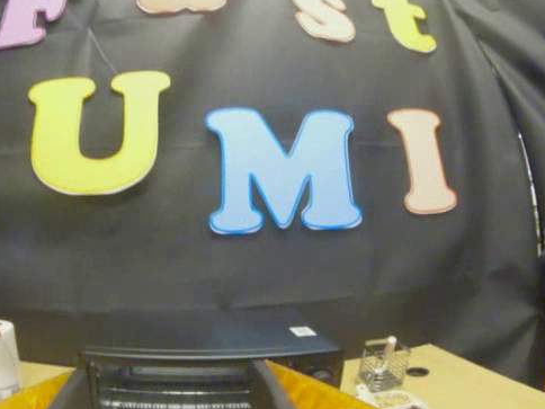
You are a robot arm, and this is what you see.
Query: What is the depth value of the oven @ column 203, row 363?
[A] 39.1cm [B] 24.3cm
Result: A
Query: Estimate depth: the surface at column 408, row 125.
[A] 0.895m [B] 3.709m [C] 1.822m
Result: A
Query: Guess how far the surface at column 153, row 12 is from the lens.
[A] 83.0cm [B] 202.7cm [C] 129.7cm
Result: A
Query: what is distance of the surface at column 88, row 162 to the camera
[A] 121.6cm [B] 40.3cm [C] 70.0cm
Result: C
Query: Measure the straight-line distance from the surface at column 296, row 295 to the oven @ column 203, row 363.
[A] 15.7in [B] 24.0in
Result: A
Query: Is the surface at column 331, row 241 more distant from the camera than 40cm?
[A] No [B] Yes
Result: B
